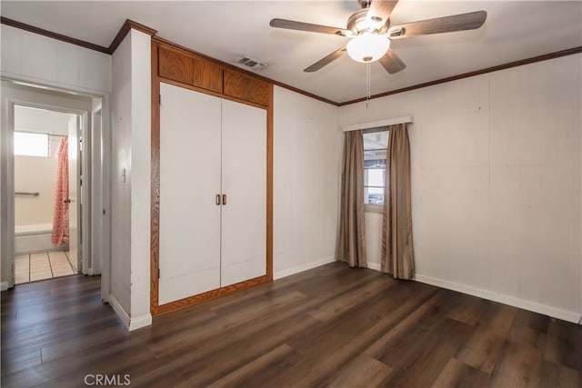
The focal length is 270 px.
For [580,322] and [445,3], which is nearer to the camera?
[445,3]

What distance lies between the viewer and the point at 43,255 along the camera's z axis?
176 inches

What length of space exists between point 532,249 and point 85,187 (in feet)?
17.8

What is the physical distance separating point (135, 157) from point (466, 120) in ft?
11.6

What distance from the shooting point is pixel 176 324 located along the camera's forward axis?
2.35 m

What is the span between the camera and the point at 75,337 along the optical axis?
6.97ft

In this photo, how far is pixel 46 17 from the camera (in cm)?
211

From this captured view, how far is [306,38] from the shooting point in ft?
7.95

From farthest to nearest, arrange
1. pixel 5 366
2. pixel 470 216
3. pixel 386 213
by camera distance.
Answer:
pixel 386 213
pixel 470 216
pixel 5 366

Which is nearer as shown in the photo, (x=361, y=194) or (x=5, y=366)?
(x=5, y=366)

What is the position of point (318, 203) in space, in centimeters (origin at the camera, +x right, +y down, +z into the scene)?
(43, 14, 413)

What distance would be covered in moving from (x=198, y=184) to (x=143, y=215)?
614 mm

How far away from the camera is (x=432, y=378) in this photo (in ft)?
5.73

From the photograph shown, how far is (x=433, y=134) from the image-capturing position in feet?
11.2

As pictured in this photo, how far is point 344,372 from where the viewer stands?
5.89ft

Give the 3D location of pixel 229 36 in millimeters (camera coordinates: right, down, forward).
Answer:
(-555, -1421, 2414)

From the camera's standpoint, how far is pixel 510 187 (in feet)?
9.38

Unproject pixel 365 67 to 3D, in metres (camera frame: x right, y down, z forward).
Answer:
(0.84, -1.44, 3.04)

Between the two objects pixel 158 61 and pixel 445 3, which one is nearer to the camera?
pixel 445 3

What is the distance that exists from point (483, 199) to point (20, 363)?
14.2 feet

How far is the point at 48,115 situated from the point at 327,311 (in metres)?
6.07

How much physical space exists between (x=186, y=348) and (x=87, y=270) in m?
2.57

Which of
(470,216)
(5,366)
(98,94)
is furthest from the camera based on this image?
(470,216)
